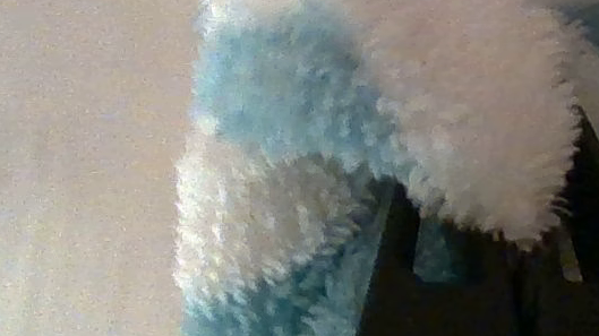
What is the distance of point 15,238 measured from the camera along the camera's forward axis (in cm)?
36.0

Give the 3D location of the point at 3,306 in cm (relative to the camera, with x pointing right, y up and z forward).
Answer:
(-13.2, -6.2, 37.1)

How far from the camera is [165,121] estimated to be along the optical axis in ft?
0.92

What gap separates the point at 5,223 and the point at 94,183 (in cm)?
7.4

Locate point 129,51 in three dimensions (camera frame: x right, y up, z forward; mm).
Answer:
(-64, 45, 293)

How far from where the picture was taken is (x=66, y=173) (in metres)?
0.33

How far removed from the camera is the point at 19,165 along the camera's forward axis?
35.2 cm

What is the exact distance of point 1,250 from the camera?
36.9 cm

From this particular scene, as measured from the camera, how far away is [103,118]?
0.31 metres

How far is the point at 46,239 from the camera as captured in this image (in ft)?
1.13

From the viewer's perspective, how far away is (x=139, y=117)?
29.2cm

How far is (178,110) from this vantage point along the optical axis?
276 mm

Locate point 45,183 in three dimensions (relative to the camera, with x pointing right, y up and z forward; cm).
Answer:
(-10.6, -0.5, 34.0)
